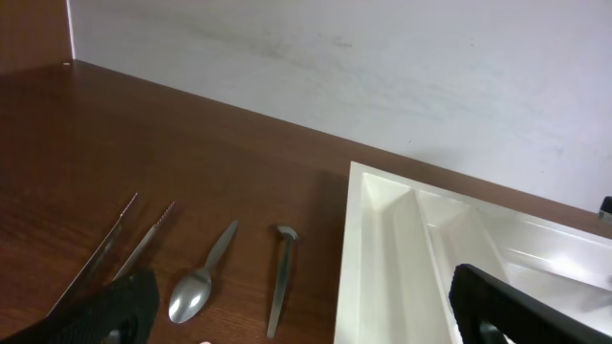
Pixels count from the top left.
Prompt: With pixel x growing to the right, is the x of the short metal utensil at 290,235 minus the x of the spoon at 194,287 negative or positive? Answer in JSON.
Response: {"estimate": "positive"}

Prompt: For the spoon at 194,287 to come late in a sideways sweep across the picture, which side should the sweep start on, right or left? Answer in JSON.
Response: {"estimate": "right"}

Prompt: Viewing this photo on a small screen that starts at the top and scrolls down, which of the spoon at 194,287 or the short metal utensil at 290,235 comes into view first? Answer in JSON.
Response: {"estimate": "the short metal utensil"}

